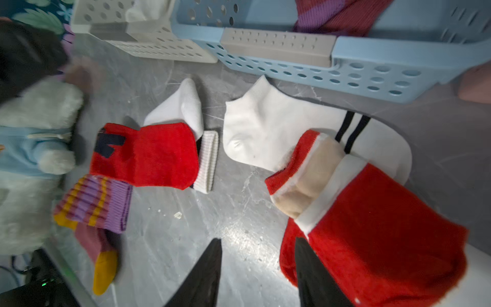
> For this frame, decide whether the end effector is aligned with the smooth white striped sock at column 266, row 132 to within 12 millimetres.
no
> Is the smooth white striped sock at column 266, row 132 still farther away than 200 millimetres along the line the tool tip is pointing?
no
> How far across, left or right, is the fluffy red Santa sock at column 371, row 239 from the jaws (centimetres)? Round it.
right by 8 centimetres
